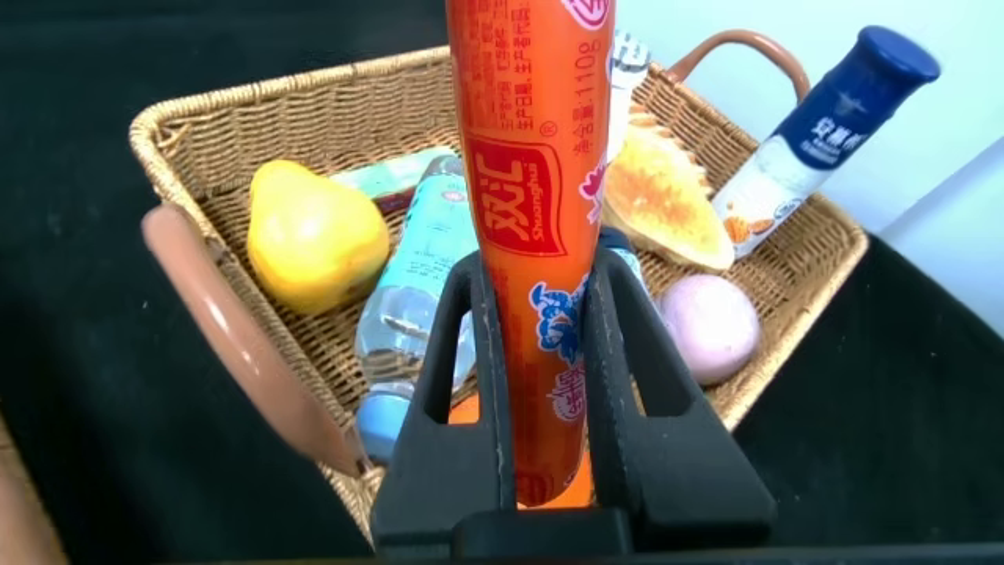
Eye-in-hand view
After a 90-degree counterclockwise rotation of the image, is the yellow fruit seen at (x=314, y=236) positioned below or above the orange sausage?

Below.

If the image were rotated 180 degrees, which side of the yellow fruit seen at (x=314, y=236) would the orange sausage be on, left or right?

Left.

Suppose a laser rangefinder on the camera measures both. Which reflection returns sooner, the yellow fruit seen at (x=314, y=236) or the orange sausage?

The orange sausage.

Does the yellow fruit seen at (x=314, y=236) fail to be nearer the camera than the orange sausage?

Yes.

